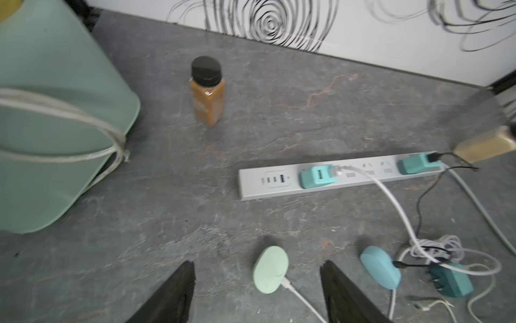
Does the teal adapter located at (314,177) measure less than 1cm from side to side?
No
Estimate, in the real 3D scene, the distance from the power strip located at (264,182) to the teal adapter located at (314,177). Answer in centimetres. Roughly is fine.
About 8cm, straight-line.
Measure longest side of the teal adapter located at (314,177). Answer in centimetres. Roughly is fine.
5cm end to end.
